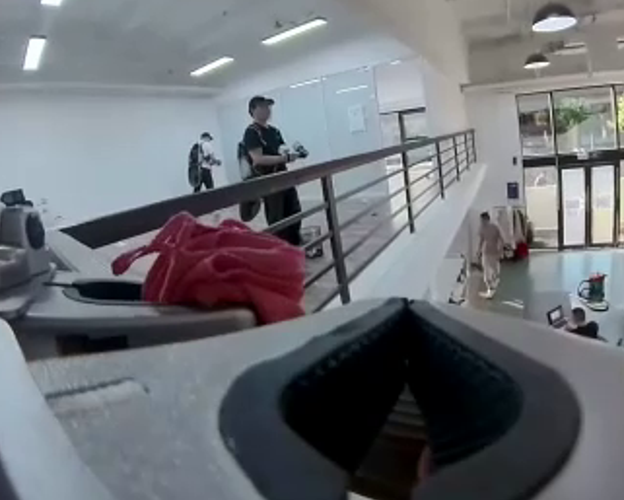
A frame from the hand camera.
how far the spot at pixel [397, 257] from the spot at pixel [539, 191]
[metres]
~6.061 m.

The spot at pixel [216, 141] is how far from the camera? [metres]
~6.620 m.

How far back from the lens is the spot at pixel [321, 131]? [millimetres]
~5031 mm.

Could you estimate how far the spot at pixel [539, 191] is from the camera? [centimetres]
~571.6 cm.

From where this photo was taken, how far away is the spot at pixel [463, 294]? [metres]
~4.505 m.

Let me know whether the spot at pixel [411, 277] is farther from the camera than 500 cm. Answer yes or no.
No.

